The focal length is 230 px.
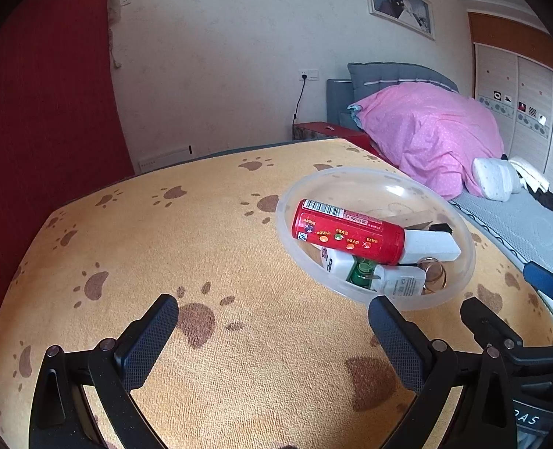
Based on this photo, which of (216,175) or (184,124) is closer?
(216,175)

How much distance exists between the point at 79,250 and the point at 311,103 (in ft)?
5.73

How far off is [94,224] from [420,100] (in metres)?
1.64

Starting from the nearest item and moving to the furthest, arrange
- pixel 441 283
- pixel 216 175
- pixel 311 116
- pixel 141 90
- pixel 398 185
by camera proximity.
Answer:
pixel 441 283 < pixel 398 185 < pixel 216 175 < pixel 141 90 < pixel 311 116

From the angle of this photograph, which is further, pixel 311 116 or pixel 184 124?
pixel 311 116

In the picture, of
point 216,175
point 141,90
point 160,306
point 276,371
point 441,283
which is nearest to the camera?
point 160,306

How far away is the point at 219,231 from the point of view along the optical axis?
0.26 metres

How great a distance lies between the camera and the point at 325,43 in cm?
132.0

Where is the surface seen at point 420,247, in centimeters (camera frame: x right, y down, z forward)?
(12.9, 2.0, 17.4)

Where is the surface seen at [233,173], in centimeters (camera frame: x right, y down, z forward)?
(-7.4, -8.7, 37.7)

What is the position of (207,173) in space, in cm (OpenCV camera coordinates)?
(-12.4, -9.3, 38.8)

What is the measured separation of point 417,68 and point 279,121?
4.871ft

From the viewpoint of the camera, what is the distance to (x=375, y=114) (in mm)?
1270

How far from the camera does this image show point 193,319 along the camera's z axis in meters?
0.17

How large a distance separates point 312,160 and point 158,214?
284 mm

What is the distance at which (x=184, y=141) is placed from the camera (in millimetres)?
1426

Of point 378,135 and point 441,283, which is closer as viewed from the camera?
point 441,283

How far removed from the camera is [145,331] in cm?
7.0

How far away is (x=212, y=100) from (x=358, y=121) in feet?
3.35

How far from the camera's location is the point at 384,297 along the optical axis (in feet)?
0.32

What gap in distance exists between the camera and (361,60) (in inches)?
57.60

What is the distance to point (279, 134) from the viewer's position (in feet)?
5.34

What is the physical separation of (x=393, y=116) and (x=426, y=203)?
1.17 metres
